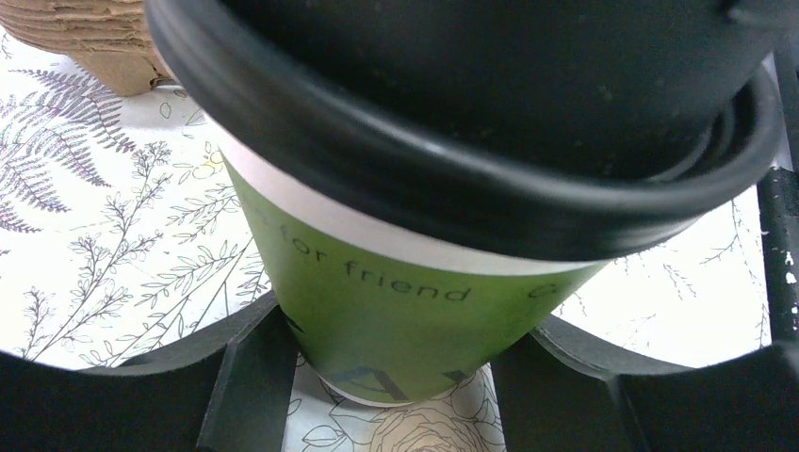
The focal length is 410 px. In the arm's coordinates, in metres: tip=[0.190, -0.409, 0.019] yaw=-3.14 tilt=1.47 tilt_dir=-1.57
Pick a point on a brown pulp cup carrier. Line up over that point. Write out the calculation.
Brown pulp cup carrier: at (92, 30)
Where the gripper would land: (394, 293)
Gap right in the image: about -0.121 m
Gap up in the image: about 0.081 m
Image right, in the arm's axes = (cos(yaw), sin(yaw)) = (cos(-3.14), sin(-3.14)) = (-1.000, -0.002)
Image up, in the arm's axes = (-sin(yaw), cos(yaw)) = (0.002, -1.000)
Move = gap right * image right + gap up * image up = -0.121 * (-1.000, -0.002) + 0.081 * (0.002, -1.000) = (0.121, -0.081) m
Goal = tip + move = (0.190, -0.409) + (0.121, -0.081) = (0.311, -0.490) m
Distance to move = sqrt(0.121^2 + (-0.081)^2) = 0.146 m
Lined up to begin with (within 0.02 m)? 0.146 >= 0.02, so no
